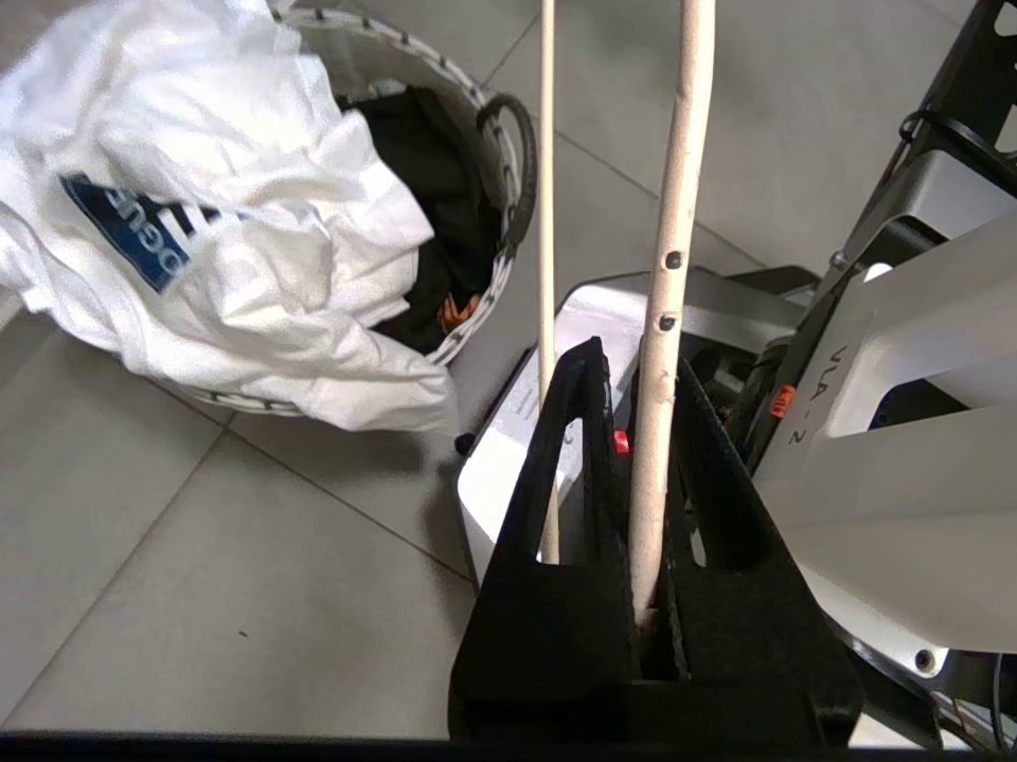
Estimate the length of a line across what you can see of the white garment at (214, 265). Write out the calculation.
True size ≈ 27.5 cm
Edge pixels: (123, 360), (360, 115)
Size in the image = √((360 − 123)² + (360 − 115)²) = 341 px
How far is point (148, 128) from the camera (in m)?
0.50
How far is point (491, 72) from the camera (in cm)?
104.2
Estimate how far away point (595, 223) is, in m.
1.04
